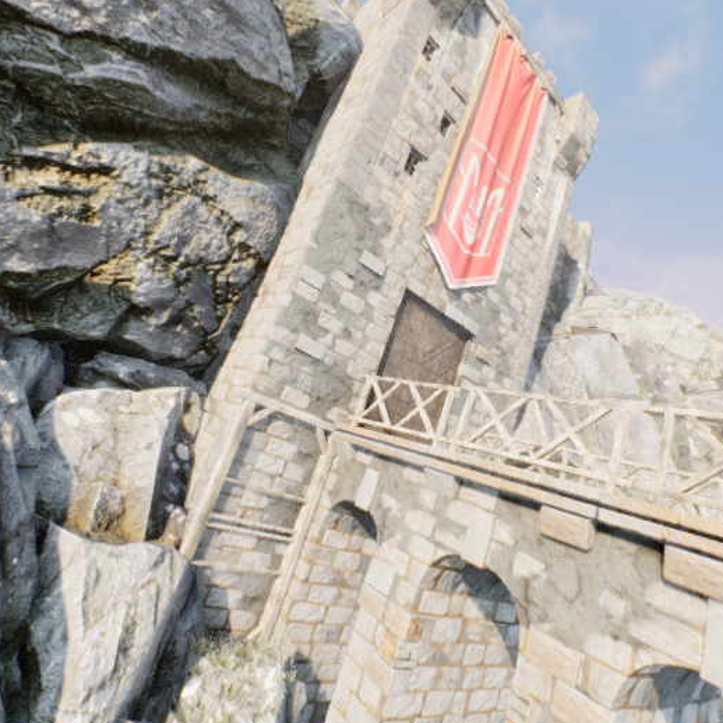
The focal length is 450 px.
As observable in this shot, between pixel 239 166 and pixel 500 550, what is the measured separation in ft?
33.3

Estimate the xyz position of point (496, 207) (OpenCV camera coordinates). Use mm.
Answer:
(4275, -4911, 13673)

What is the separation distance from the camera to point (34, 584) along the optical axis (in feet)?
21.9

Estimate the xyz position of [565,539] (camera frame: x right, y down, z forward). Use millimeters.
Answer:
(2616, 2244, 5786)

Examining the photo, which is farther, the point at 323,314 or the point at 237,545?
the point at 323,314

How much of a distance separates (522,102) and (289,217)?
366 inches

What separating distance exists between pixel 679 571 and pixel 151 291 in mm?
9497

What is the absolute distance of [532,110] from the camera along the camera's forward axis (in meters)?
14.8

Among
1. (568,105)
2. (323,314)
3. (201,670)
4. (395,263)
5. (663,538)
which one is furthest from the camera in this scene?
(568,105)

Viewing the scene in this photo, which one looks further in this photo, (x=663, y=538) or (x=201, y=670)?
(x=201, y=670)

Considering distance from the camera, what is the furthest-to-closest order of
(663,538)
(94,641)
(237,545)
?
(237,545) > (94,641) > (663,538)

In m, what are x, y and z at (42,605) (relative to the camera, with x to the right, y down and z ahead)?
(-4.47, 3.39, 6.69)

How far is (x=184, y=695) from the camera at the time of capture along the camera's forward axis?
7894 millimetres

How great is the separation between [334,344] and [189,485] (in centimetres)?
427

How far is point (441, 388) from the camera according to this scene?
27.3 feet

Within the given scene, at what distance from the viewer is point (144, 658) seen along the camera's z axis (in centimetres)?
714

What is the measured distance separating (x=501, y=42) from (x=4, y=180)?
1412cm

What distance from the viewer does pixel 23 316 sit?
774 cm

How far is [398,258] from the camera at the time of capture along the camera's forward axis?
11564 millimetres

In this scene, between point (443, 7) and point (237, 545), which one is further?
point (443, 7)

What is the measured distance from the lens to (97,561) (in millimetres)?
7057

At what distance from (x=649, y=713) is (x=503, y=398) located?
935 cm

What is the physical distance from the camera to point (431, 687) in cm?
771
